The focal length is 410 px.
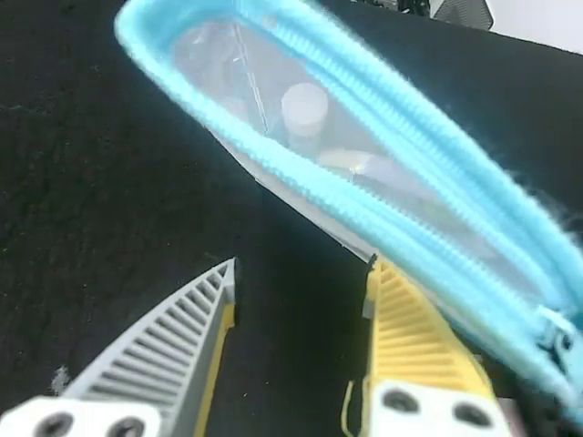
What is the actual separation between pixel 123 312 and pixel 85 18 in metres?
0.266

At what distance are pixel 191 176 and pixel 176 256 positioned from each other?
0.061 meters

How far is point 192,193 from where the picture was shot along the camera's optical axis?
0.285 meters

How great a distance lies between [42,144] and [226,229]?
0.142 meters

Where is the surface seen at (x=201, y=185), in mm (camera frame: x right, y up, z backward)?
(-56, 19, -288)

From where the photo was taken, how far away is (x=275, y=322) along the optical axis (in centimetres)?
24.7

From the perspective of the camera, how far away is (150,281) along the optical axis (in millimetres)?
250

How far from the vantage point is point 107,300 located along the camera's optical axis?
23.9cm

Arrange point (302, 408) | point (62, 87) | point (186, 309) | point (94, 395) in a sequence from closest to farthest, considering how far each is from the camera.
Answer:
point (94, 395) < point (186, 309) < point (302, 408) < point (62, 87)

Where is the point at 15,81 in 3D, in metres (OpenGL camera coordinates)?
(-0.200, 0.099, -0.311)

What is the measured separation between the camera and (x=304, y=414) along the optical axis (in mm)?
225

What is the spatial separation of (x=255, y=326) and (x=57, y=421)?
174 millimetres

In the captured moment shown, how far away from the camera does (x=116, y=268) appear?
250mm

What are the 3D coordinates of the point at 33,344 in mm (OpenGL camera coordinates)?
(-131, -70, -220)

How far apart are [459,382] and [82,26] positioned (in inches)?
15.28

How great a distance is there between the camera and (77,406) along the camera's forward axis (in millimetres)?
77

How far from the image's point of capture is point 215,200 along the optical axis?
11.17 inches

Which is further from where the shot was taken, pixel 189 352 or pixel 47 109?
pixel 47 109

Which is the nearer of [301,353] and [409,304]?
[409,304]

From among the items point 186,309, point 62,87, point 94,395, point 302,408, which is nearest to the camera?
point 94,395

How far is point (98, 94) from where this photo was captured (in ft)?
1.045

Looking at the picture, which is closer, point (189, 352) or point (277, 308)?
point (189, 352)

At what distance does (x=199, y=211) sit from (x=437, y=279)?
207 mm
